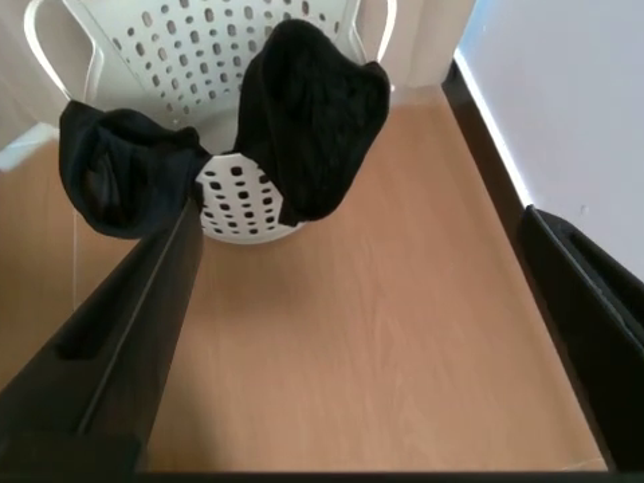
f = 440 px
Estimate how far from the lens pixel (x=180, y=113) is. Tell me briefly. Estimated at 0.866 metres.
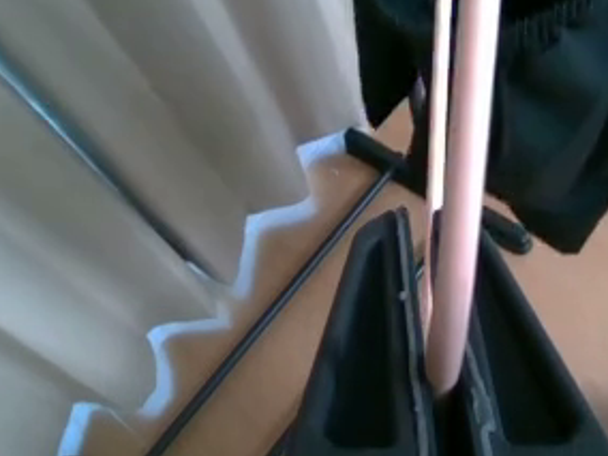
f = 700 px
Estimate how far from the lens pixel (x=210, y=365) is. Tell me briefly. Estimated at 1.222 metres.
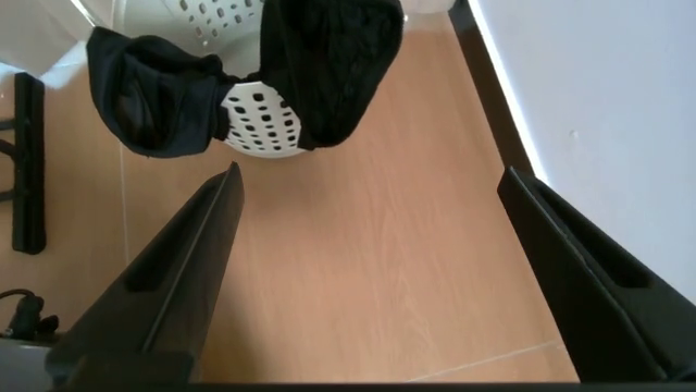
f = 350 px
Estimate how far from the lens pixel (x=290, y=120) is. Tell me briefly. Estimated at 0.590 metres.
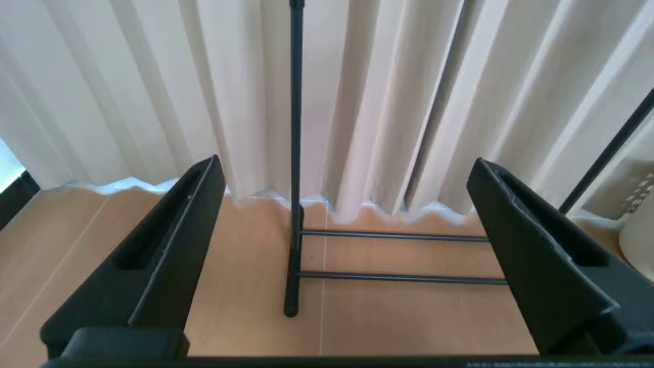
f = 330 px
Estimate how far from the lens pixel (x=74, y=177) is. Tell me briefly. Estimated at 1.263 metres.
